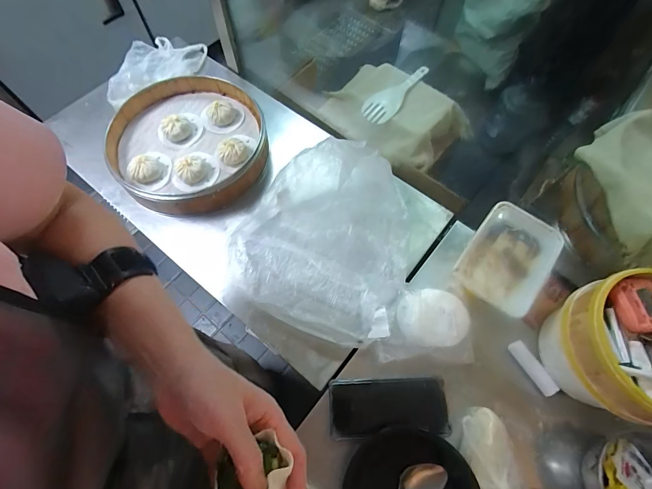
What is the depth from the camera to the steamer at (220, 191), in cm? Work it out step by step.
Edges: (104, 145), (268, 145)
True span across the line of sight: about 31.7 cm
Apparent span = 268 - 104 = 164 px
Focal length: about 330 px
Depth = focal length * true span / apparent span = 330 * 31.7 / 164 = 63.8 cm
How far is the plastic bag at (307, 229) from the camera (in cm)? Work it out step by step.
Edges: (329, 136), (329, 341)
True span across the line of sight: about 31.7 cm
Apparent span = 341 - 136 = 205 px
Depth = focal length * true span / apparent span = 330 * 31.7 / 205 = 51.0 cm
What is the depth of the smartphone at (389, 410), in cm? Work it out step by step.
Edges: (330, 412), (448, 408)
True span across the line of sight: about 16.8 cm
Apparent span = sqrt((448 - 330)^2 + (412 - 408)^2) = 118 px
Depth = focal length * true span / apparent span = 330 * 16.8 / 118 = 47.0 cm
